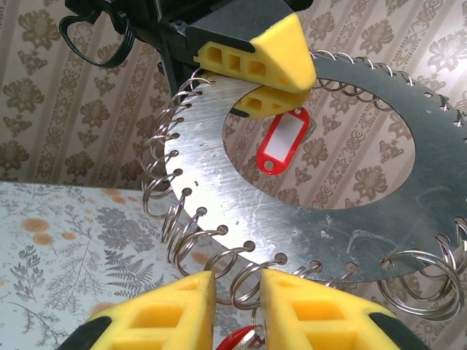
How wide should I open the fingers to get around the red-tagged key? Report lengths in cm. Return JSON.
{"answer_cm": 2.1}
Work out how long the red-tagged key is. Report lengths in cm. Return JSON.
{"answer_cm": 4.7}
